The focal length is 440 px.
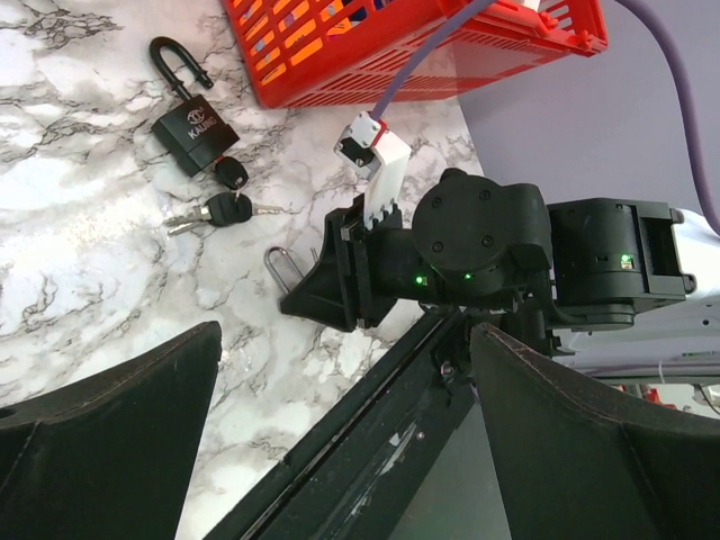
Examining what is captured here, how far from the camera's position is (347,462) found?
445mm

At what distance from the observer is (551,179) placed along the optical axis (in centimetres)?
77.9

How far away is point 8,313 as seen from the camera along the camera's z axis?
0.262 m

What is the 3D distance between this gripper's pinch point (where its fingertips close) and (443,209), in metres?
0.125

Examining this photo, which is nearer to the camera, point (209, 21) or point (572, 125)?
point (209, 21)

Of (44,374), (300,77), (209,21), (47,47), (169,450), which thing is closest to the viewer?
(169,450)

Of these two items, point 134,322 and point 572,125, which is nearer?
point 134,322

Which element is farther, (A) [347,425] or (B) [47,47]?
(A) [347,425]

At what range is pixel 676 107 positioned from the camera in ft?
2.085

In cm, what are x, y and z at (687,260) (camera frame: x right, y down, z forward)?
(20.3, -0.9, 27.2)

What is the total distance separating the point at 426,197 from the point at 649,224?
0.486 ft

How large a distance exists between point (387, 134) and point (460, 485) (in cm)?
47.3

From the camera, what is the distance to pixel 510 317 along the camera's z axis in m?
0.578

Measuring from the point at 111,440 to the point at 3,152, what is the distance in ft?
0.915

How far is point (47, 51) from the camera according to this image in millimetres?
300

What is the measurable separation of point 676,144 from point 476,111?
1.051 feet

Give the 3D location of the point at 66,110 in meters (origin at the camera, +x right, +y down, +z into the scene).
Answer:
(-0.206, -0.115, 0.304)

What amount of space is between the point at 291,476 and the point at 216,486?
0.078 metres

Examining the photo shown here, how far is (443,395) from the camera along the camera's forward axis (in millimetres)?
584

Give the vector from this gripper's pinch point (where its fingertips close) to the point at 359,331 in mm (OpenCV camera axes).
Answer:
(2, 43, 339)

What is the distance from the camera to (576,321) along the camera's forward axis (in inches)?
10.96

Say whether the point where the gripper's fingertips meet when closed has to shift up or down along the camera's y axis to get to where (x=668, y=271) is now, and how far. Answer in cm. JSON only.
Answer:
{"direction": "up", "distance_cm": 2.1}

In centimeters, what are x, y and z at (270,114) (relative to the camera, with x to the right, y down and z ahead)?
(-9.3, -16.2, 44.3)

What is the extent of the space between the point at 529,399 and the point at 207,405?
9.6 centimetres

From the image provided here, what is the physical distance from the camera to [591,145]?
0.721 meters

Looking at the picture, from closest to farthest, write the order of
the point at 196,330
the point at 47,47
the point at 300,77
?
the point at 196,330 → the point at 47,47 → the point at 300,77

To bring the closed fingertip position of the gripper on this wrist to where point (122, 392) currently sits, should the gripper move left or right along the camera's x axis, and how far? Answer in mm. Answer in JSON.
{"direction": "left", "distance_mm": 43}
